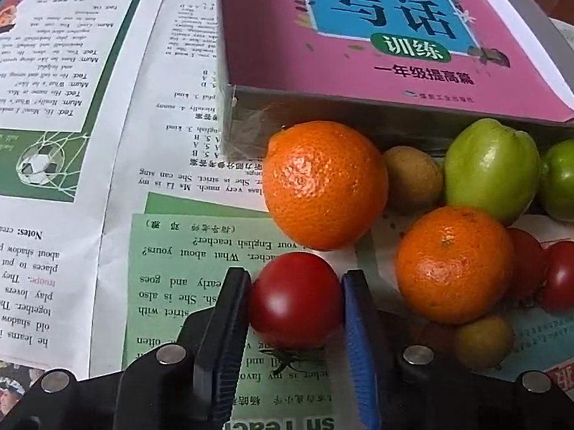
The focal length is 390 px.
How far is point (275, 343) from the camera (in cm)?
10.9
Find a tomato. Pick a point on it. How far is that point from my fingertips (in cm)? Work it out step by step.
Where the fingertips would meet: pixel (298, 281), depth: about 13.1 cm
Tomato: pixel (295, 299), depth: about 10.6 cm
Ahead = object depth - fingertip depth = 10.6 - 13.1 = -2.5 cm
Right of the fingertips: about -0.1 cm
Down from the fingertips: about -0.1 cm
Straight-line distance = sqrt(ahead^2 + right^2 + down^2) = sqrt((-2.5)^2 + (-0.1)^2 + (-0.1)^2) = 2.5 cm
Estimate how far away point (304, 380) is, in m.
0.12
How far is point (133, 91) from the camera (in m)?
0.16
